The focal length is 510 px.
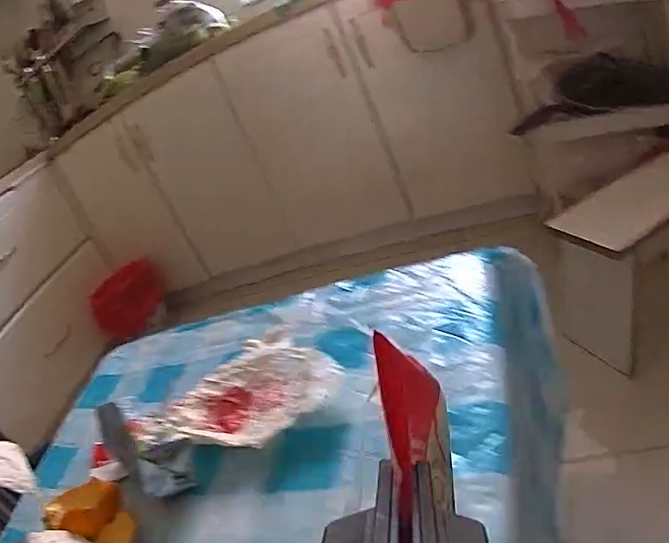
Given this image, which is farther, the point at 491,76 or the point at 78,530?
the point at 491,76

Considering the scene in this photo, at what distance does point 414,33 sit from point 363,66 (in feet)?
0.666

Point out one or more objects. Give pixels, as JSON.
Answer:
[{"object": "wrapper", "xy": [410, 400]}]

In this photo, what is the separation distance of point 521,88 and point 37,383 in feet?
5.286

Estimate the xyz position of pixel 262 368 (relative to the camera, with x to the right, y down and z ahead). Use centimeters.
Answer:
(-6.4, 8.3, 43.5)

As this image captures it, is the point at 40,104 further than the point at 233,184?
Yes

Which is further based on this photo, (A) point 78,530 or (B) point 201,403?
(B) point 201,403

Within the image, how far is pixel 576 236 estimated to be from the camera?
728 mm

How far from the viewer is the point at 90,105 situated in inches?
73.47

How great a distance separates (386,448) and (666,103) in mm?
988

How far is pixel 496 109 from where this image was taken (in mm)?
1199

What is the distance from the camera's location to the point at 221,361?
496 millimetres

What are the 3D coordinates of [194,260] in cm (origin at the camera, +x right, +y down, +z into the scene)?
(-48.3, -4.7, 170.4)

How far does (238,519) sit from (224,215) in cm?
134.8

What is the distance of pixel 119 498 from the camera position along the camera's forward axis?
349 mm

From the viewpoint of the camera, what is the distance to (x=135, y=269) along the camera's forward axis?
5.445 ft

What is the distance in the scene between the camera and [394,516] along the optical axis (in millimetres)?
94

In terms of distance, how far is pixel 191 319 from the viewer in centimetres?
168.6
